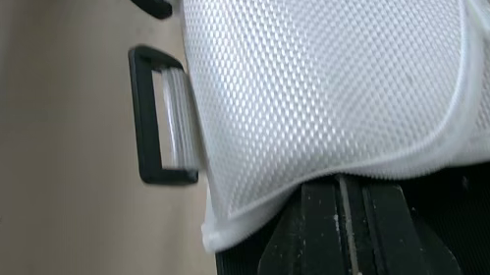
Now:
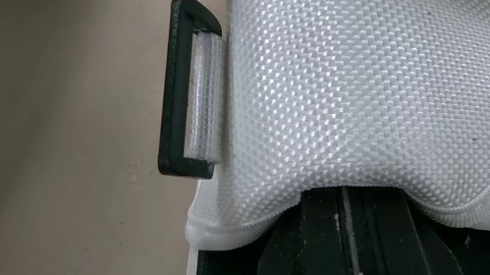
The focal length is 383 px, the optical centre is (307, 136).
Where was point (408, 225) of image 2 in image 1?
on the gripper
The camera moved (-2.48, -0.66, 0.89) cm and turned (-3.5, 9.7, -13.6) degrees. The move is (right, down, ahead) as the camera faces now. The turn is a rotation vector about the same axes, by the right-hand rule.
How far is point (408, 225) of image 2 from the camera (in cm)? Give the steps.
Match in image 1: it moves with the camera, so can't triangulate
Depth by eye ≈ 6.0 cm
